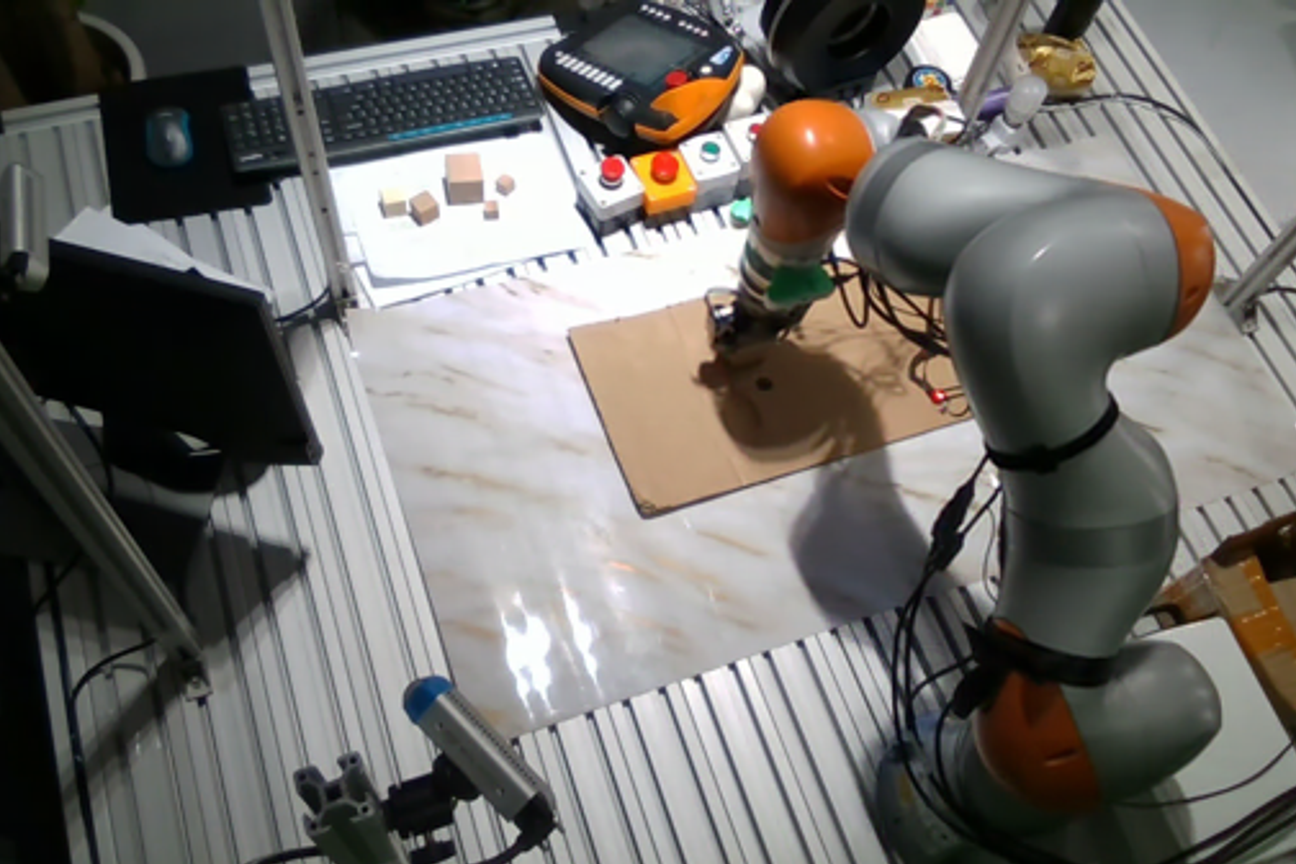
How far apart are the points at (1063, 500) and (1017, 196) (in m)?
0.258
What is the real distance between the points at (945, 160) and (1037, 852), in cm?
67.2
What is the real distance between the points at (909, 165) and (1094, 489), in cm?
32.9
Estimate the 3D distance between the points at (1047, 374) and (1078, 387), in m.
0.028
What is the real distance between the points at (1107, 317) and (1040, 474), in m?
0.133
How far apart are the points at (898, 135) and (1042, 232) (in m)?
0.385
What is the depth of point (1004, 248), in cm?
86.0
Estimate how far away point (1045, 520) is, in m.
0.928
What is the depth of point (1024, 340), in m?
0.847
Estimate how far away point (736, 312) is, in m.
1.450
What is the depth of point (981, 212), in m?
0.981
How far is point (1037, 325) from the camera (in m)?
0.843
